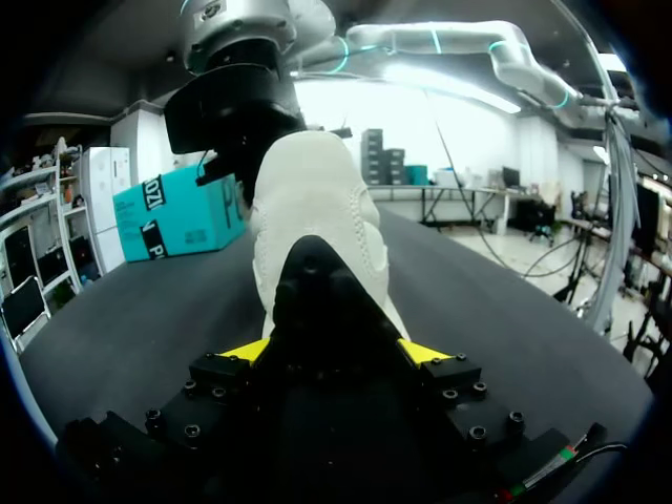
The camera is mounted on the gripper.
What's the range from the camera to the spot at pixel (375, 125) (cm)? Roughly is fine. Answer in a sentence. Relative to the camera, the spot at pixel (375, 125) sits at a depth of 273 centimeters.
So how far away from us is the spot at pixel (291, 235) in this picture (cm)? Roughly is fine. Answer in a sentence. The spot at pixel (291, 235) lies at roughly 10 centimeters from the camera.
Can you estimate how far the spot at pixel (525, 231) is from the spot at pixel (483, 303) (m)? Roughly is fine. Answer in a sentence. Measured in 3D, the distance from the spot at pixel (483, 303) to the spot at pixel (525, 231) is 4.54 meters.
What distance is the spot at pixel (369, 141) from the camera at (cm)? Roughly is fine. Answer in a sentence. The camera is separated from the spot at pixel (369, 141) by 248 centimeters.
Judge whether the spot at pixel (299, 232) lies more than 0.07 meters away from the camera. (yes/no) yes
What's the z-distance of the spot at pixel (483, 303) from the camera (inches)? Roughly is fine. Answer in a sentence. Seen from the camera, the spot at pixel (483, 303) lies at a depth of 6 inches.
